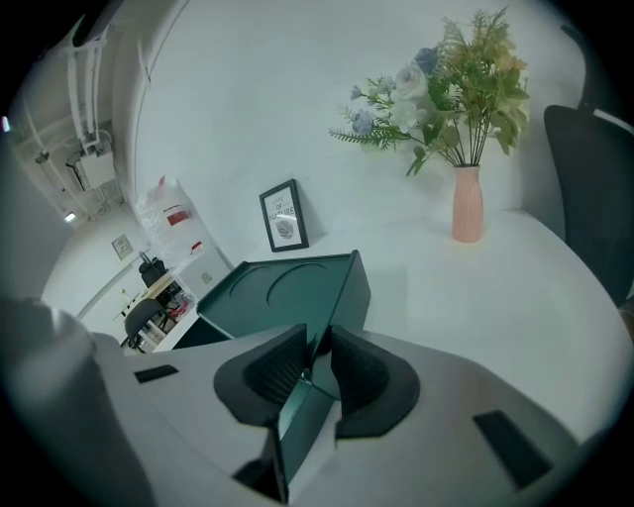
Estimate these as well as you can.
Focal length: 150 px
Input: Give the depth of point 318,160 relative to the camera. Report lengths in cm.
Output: Close to 35.7 cm.
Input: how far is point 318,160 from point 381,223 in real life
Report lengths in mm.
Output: The distance is about 235 mm.
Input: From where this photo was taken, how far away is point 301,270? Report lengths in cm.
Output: The depth is 20.1 cm.
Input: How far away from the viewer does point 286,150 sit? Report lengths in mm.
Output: Point 286,150 sits about 369 mm away.
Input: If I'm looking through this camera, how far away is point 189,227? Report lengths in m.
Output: It's 0.732 m away.
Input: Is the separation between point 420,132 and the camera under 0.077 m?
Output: no
